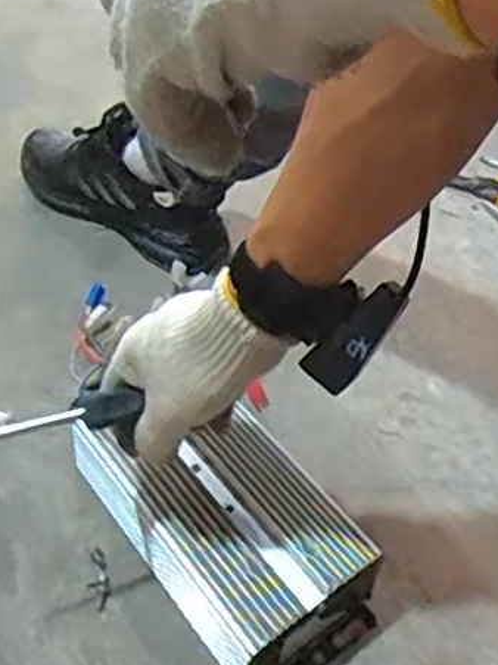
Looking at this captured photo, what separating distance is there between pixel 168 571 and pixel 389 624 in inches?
6.59

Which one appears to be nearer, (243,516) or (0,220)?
(243,516)

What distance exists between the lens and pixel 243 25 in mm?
195

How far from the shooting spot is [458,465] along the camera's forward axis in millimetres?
742

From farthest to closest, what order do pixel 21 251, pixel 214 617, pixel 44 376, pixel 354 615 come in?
pixel 21 251 → pixel 44 376 → pixel 354 615 → pixel 214 617

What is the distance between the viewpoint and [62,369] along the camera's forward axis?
783 mm

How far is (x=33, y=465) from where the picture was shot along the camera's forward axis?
68.3 centimetres

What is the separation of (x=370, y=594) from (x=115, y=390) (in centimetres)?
25.4

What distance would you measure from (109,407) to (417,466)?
0.304 meters

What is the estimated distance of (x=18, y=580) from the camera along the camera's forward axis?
627 mm

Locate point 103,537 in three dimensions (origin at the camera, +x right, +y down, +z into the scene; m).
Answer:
(-0.111, 0.155, 0.653)

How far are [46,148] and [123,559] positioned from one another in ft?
1.556

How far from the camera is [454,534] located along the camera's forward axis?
0.693 m

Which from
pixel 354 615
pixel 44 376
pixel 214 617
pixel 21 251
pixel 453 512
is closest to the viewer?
pixel 214 617

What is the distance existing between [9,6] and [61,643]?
1.021 meters

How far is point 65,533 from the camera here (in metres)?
0.653

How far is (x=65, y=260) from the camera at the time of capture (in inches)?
34.79

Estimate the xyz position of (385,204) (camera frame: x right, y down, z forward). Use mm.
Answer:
(69, -66, 427)

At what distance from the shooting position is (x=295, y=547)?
59.2 centimetres

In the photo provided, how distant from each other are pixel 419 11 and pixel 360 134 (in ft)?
0.764

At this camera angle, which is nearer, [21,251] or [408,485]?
[408,485]

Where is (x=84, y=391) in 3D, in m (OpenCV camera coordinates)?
(-0.139, 0.049, 0.714)

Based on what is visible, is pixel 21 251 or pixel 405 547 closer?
pixel 405 547
